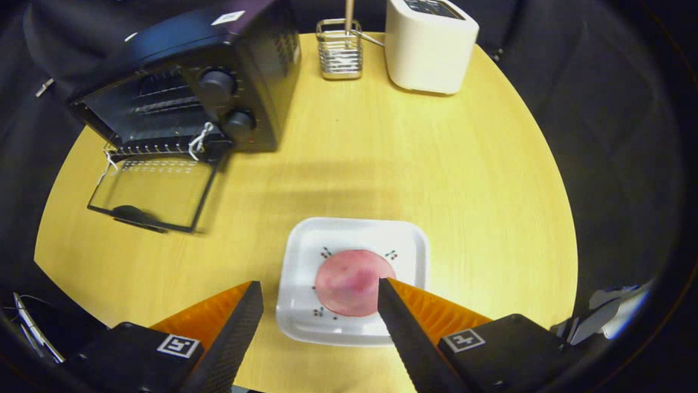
What's the depth to the white toaster near [428, 44]?

Approximately 11.1 inches.

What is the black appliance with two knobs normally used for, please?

Toasting or baking food.

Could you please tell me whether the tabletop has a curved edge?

Yes, it does.

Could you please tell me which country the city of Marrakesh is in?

Marrakesh is in Morocco.

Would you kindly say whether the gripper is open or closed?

It is open.

